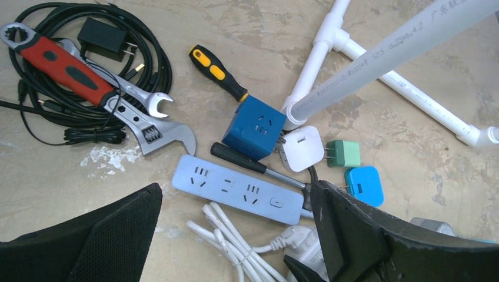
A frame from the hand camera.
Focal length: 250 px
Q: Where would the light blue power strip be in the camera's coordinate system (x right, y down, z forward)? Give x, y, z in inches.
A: -2.4, 1.7, 12.2
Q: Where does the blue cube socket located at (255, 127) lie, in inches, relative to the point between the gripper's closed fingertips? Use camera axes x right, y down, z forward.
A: 0.4, -1.7, 6.4
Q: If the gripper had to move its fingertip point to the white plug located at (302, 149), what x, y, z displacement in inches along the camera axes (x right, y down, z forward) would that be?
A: 3.1, -0.6, 8.6
